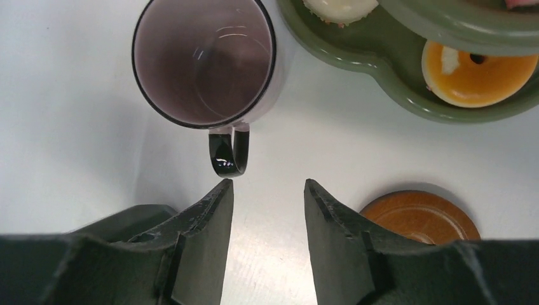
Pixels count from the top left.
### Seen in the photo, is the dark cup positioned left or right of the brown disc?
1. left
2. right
1. left

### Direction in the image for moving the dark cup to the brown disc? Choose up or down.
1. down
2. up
1. down

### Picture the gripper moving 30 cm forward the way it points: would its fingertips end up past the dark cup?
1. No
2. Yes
2. Yes

